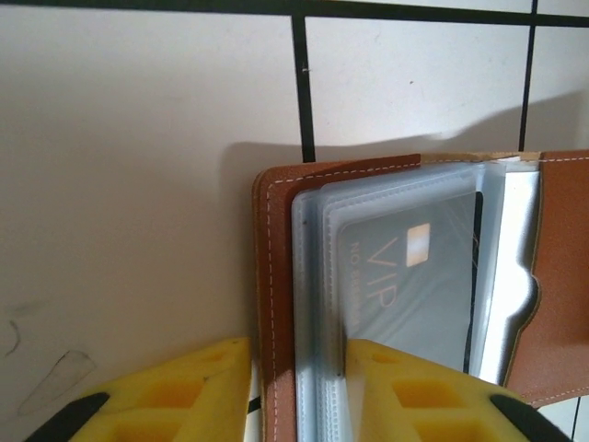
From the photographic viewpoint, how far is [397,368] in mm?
72

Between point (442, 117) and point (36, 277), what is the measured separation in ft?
0.38

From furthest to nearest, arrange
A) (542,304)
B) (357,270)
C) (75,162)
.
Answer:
(542,304) > (357,270) > (75,162)

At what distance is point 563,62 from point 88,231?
0.18m

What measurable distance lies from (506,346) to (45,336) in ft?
0.47

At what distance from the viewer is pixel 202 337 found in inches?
3.51

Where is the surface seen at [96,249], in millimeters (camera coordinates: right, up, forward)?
(-39, -5, 73)

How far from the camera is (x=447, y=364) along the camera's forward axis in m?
0.12

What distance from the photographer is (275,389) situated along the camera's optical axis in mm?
94

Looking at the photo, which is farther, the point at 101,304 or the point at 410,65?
the point at 410,65

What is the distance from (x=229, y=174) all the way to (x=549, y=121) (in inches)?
5.57

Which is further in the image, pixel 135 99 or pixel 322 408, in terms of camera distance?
pixel 322 408

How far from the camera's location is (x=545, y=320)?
0.14 meters

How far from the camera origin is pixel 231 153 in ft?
0.27

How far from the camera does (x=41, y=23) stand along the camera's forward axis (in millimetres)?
61

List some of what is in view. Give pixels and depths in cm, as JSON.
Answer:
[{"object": "grey card", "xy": [409, 276], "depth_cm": 10.3}]

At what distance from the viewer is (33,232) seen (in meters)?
0.07

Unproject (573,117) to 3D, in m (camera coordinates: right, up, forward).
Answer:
(0.124, 0.047, 0.159)
